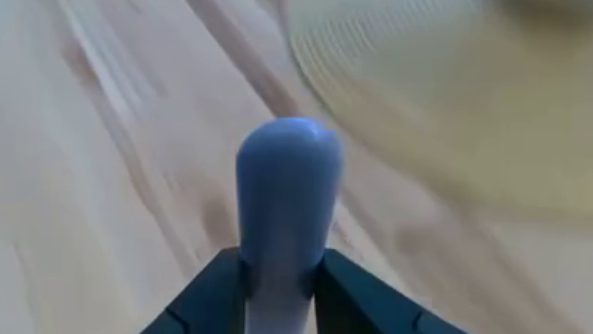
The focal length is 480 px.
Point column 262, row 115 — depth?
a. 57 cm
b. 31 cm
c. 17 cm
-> b.
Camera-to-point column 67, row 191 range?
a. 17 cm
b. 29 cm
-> b.
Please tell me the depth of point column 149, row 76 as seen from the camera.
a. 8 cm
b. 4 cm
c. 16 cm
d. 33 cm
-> d.
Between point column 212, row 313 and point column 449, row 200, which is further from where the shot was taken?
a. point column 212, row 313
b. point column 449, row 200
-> b.
